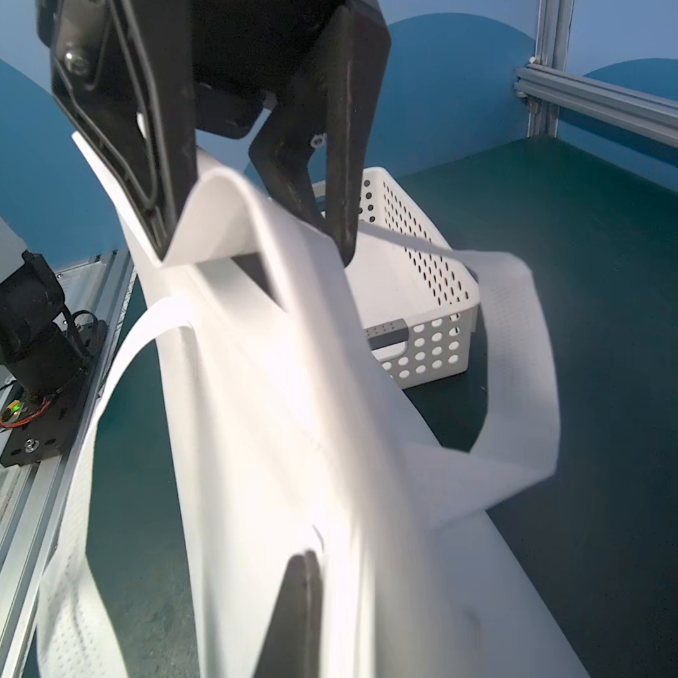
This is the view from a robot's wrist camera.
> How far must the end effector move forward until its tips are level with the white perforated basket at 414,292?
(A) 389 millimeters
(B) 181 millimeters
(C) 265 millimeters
A
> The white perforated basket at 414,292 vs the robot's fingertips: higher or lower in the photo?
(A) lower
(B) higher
B
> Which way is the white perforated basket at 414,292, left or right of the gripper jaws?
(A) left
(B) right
B
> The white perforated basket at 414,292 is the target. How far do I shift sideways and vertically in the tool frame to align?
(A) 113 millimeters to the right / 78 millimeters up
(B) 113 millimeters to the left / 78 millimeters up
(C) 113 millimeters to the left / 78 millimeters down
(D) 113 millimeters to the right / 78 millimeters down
D
